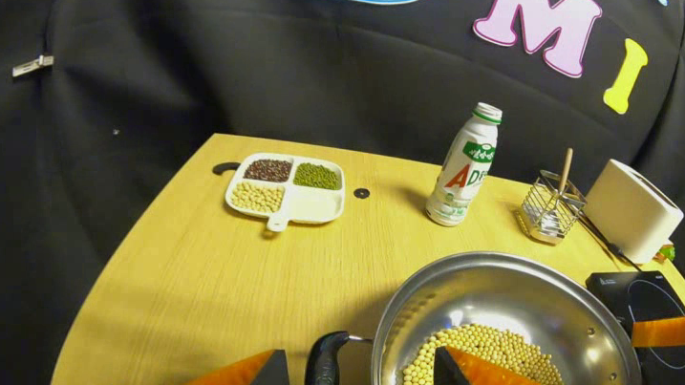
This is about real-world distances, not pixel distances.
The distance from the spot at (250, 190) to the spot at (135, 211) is 484 mm.
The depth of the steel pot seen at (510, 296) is 278 mm.
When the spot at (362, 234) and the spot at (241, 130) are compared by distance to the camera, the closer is the spot at (362, 234).
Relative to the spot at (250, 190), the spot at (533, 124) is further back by 275 mm.
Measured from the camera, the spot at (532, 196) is 482 mm away.
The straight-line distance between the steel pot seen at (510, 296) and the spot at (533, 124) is 611 mm.
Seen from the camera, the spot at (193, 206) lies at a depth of 372 mm.
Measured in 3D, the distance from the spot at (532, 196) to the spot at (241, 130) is 591 mm.
